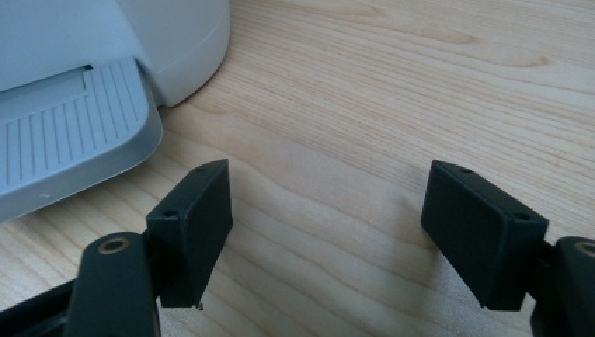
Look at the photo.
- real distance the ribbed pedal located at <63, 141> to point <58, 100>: 1.8 cm
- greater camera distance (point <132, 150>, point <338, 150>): point <338, 150>
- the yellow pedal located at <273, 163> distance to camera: no yellow pedal visible
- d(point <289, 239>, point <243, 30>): 11.1 cm
